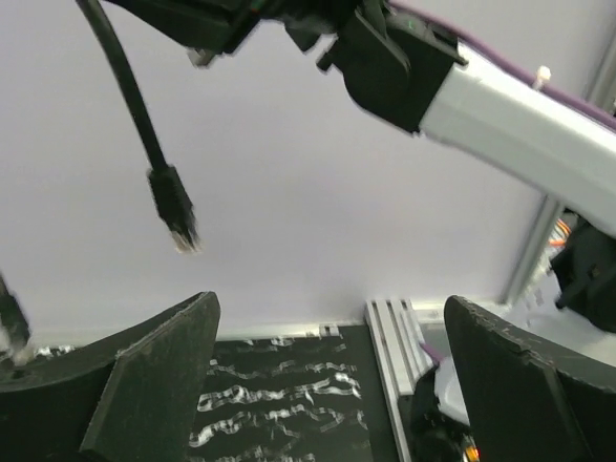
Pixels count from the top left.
How far is the black plug seen at 171,198 from me, looking through this camera?
Looks like 0.166 metres.

How should I move, left or right, to get my gripper in line with the black plug seen at 171,198?
I'm going with left.

